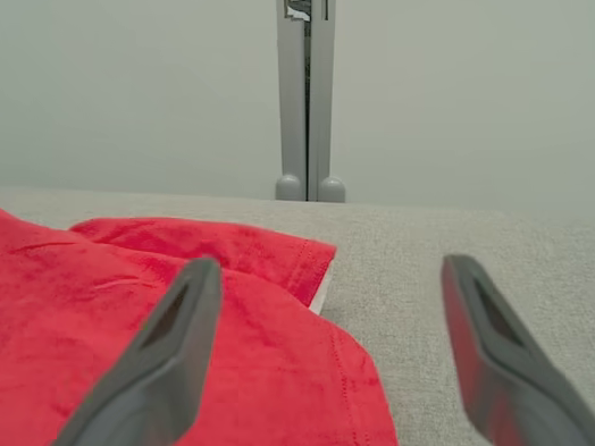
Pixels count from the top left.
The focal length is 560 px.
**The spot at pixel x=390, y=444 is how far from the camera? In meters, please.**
About 0.238 m

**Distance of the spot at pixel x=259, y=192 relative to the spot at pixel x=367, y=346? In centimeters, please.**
About 59.0 cm

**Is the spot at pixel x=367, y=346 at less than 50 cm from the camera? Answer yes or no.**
Yes

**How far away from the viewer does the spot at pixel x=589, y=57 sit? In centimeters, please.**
About 72.0 cm

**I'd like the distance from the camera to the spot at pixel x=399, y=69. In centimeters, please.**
About 76.9 cm

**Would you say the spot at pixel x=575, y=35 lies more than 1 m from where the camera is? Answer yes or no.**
No

